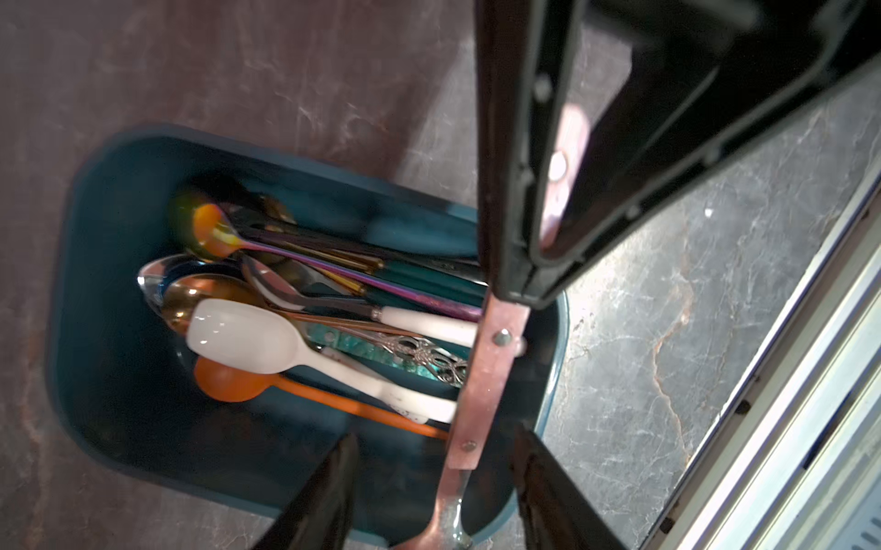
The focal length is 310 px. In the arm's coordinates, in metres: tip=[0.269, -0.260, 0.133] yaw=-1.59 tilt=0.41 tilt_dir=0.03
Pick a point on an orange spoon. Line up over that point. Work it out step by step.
Orange spoon: pixel (227, 384)
Going straight down, the gripper lands at: (440, 349)
Error right in the image ~ -0.138 m
Error up in the image ~ -0.023 m
Image right, in the arm's axes = (cos(yaw), sin(yaw)) = (cos(-1.59), sin(-1.59)) = (-0.019, -1.000)
Image up, in the arm's axes = (-sin(yaw), cos(yaw)) = (1.000, -0.019)
Move = error right * image right + error up * image up = -0.138 * (-0.019, -1.000) + (-0.023) * (1.000, -0.019) = (-0.020, 0.138) m
New position = tip + move = (0.269, -0.260) + (-0.020, 0.138) = (0.249, -0.122) m
Distance to move = sqrt((-0.020)**2 + 0.138**2) = 0.139 m
Lined up before the move (within 0.02 m)? 0.139 >= 0.02, so no
